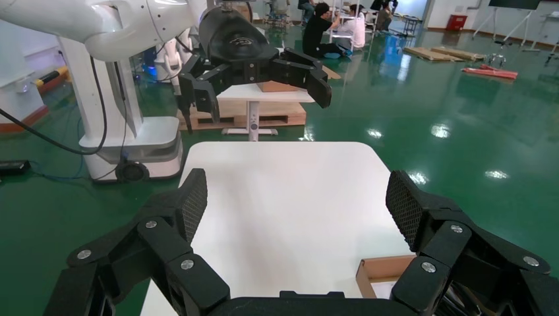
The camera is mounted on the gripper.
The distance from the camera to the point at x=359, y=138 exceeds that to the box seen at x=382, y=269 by 2.12 m.
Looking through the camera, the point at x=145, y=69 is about 3.95 m away.
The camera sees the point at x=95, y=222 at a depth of 1.64 m.
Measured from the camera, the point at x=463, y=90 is 3.57 m away.
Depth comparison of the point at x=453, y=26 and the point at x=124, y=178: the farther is the point at x=453, y=26.
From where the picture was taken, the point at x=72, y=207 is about 1.75 m away.
